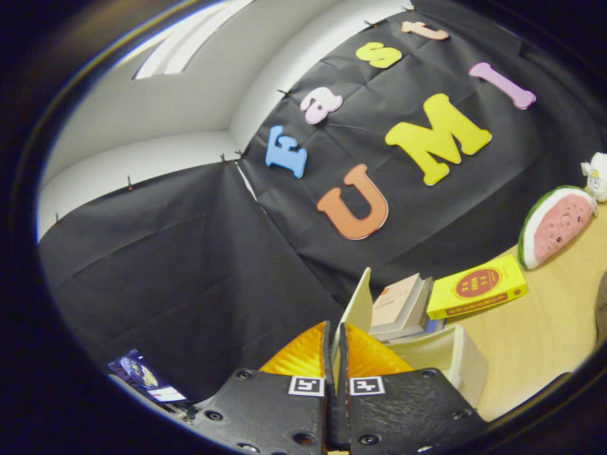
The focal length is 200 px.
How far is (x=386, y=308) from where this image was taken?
0.570 metres

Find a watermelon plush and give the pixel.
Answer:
(557, 224)

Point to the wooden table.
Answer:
[550, 328]

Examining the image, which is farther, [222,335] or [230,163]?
[230,163]

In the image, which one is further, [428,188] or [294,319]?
[294,319]

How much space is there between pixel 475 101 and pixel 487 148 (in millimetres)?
247

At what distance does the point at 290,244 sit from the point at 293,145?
0.643 meters

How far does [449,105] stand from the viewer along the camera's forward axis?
0.497 m

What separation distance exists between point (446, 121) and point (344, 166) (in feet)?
1.728

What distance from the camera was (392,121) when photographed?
0.680 m

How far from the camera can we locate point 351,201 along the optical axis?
36.07 inches

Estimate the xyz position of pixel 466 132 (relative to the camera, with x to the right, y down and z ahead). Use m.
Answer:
(0.590, -0.430, 0.495)

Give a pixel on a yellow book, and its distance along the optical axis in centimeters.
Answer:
(478, 287), 34.9 centimeters

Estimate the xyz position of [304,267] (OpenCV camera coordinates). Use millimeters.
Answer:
(1, 251, 1099)

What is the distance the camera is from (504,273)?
0.304 meters

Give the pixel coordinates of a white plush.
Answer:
[602, 175]

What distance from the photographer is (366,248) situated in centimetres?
91.6

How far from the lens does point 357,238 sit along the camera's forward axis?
93.0cm

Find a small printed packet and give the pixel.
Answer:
[142,376]

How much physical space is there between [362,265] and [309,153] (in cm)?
71.0

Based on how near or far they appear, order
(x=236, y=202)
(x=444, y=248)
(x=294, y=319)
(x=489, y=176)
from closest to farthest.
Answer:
(x=489, y=176) → (x=444, y=248) → (x=294, y=319) → (x=236, y=202)

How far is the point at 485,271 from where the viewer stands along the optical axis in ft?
1.229
